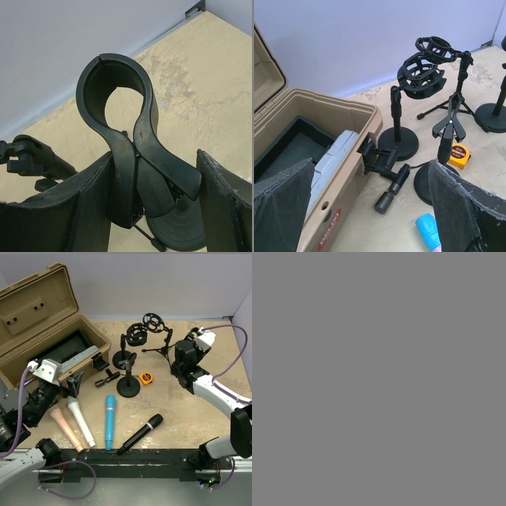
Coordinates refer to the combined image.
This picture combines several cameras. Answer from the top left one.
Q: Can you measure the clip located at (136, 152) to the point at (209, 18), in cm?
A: 48.8 cm.
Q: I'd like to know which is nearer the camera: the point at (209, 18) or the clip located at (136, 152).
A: The clip located at (136, 152).
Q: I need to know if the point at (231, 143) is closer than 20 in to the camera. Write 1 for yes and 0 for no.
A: 1
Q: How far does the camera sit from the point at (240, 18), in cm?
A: 45.5 cm.
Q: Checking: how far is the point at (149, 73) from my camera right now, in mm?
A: 468 mm.
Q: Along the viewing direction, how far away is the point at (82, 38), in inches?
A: 18.5 in.
